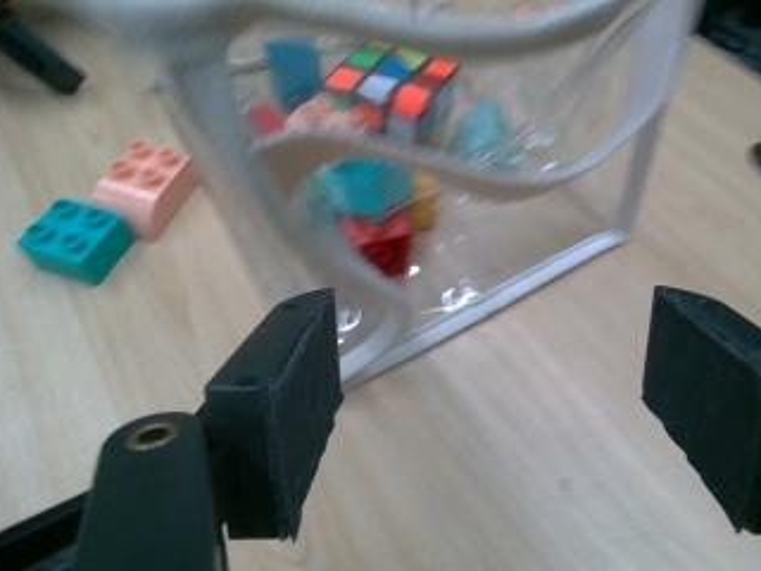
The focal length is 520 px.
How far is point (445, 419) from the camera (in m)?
0.229
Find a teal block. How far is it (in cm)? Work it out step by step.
Position in the image: (77, 243)
Opposite edges: (66, 273), (87, 205)
Span in the image = √((87 − 66)² + (273 − 205)²) = 71 px
Real span ≈ 3.3 cm
Distance from the camera = focal length × real span ÷ span in the image = 520 × 3.3 ÷ 71 = 24.2 cm
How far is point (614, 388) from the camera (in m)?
0.250
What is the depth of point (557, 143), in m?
0.350
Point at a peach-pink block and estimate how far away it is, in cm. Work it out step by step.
Position in the image: (151, 182)
Opposite edges: (123, 215), (177, 151)
Span in the image = √((177 − 123)² + (215 − 151)²) = 84 px
Real span ≈ 4.2 cm
Distance from the camera = focal length × real span ÷ span in the image = 520 × 4.2 ÷ 84 = 26.0 cm
